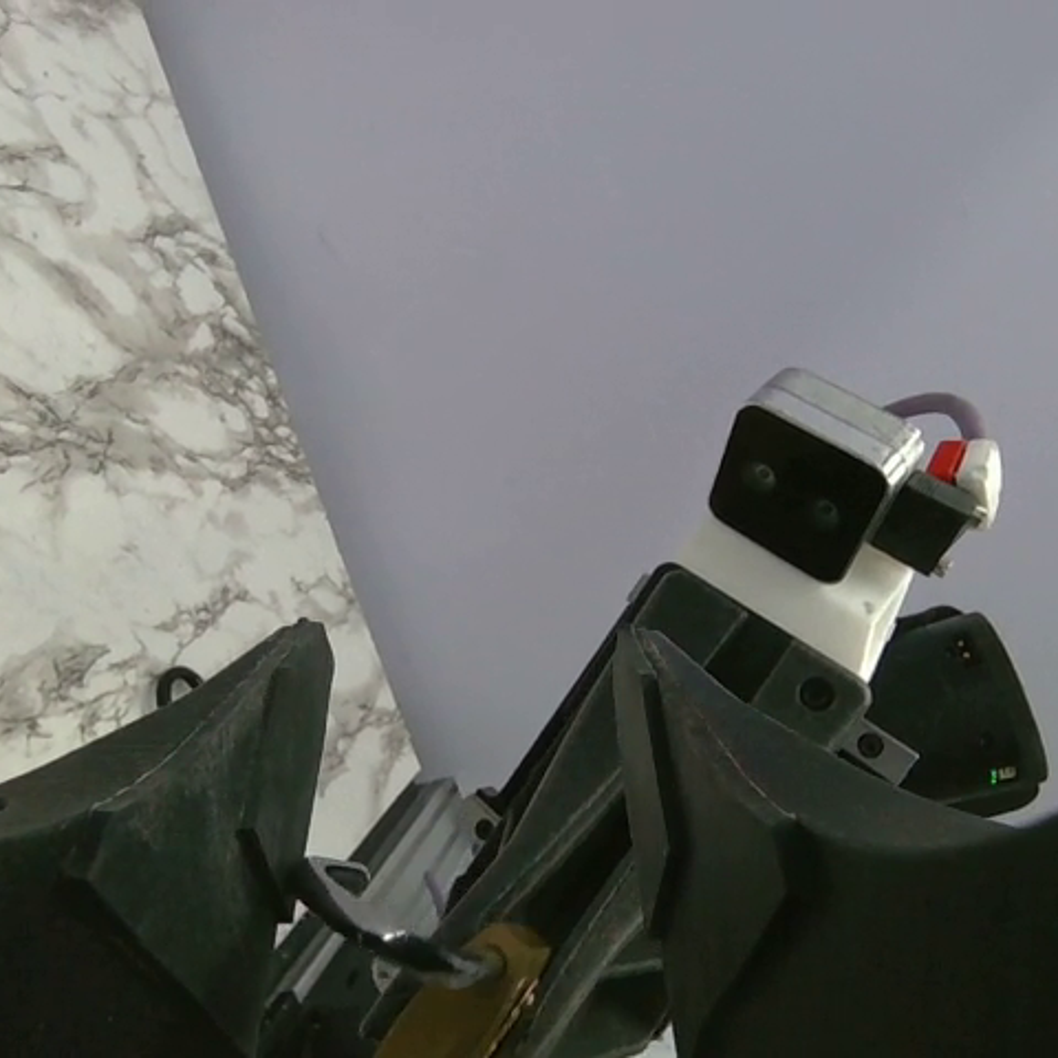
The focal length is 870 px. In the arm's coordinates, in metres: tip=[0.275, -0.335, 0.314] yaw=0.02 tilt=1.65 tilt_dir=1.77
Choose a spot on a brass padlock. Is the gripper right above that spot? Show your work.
Brass padlock: pixel (446, 1023)
Going straight down, the gripper lands: left of the image
Error right in the image ≈ 0.032 m
Error up in the image ≈ -0.047 m
Image right, in the arm's axes = (cos(yaw), sin(yaw)) = (cos(0.02), sin(0.02)) = (1.000, 0.020)
Image up, in the arm's axes = (-sin(yaw), cos(yaw)) = (-0.020, 1.000)
Move = error right × image right + error up × image up = 0.032 × (1.000, 0.020) + (-0.047) × (-0.020, 1.000) = (0.033, -0.046) m
Goal = tip + move = (0.275, -0.335) + (0.033, -0.046) = (0.308, -0.381) m
Length of the move = √(0.033² + (-0.046)²) = 0.057 m
Lined up (within 0.02 m)? 0.057 ≥ 0.02, so no
